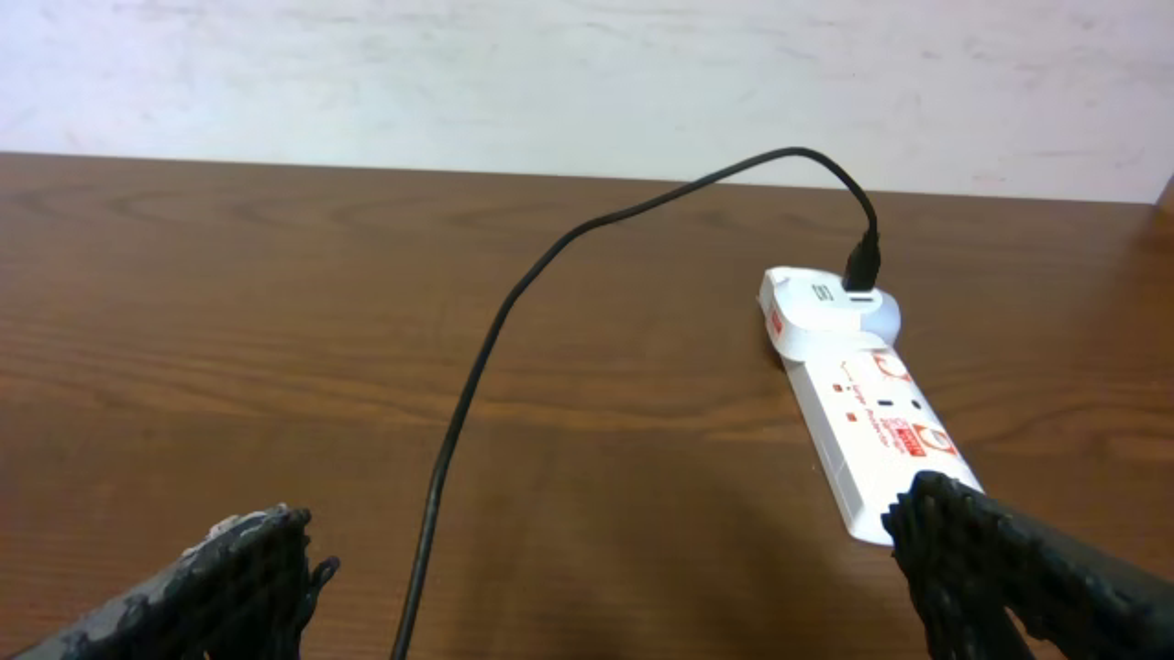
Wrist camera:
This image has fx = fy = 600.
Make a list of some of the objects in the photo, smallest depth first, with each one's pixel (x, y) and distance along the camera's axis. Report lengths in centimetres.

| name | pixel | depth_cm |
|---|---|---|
| white power strip | [872, 429] | 29.9 |
| black usb cable | [863, 266] | 33.3 |

